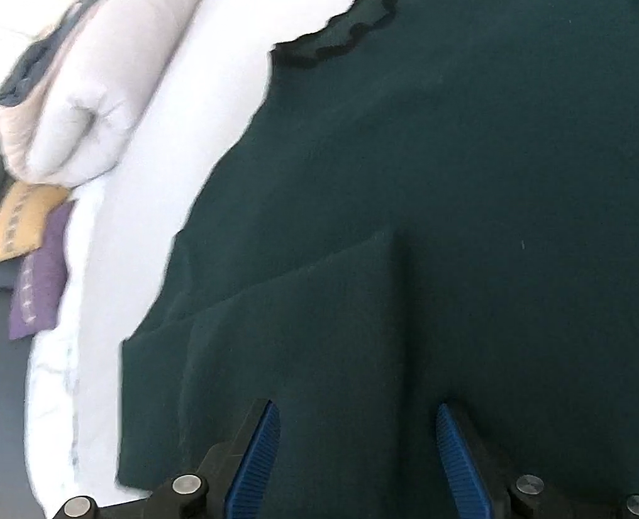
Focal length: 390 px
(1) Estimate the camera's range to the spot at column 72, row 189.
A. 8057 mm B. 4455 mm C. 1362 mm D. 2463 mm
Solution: C
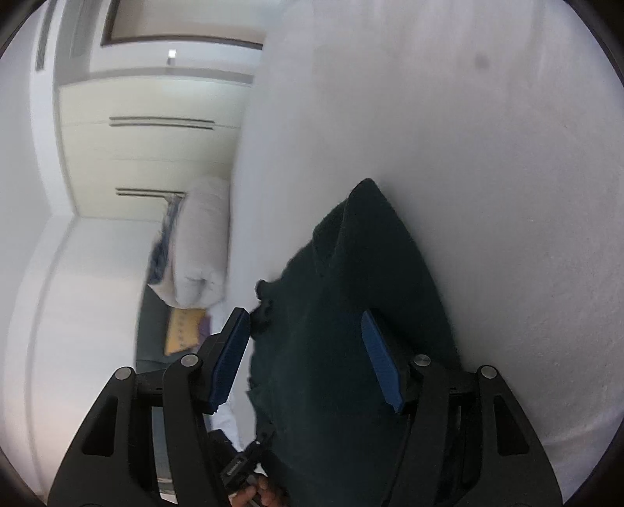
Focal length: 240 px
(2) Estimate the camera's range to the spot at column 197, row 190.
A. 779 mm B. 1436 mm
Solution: B
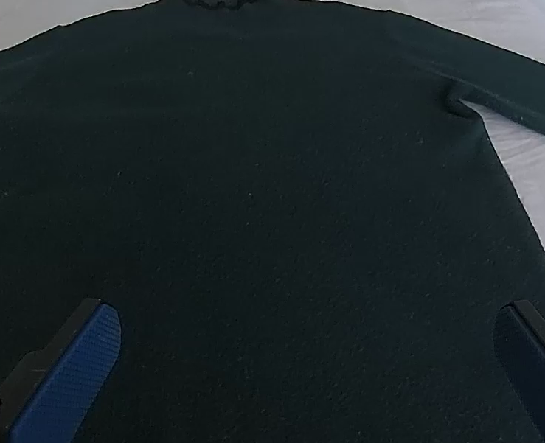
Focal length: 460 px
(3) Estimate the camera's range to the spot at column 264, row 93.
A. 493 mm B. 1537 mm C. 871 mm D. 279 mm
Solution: A
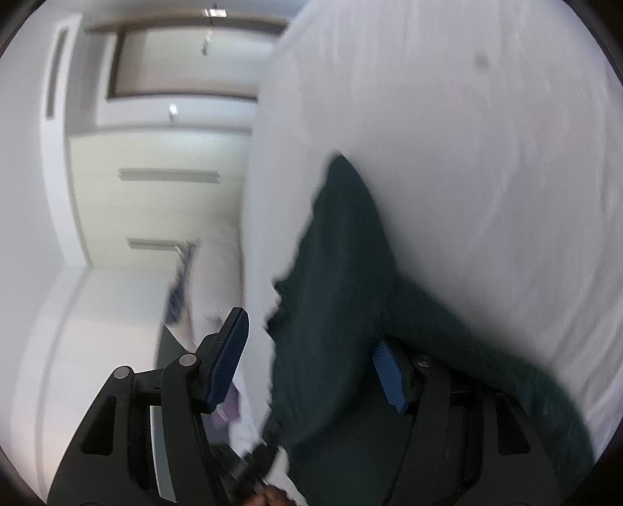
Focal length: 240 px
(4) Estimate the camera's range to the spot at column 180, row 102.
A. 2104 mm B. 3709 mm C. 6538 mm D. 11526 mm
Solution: A
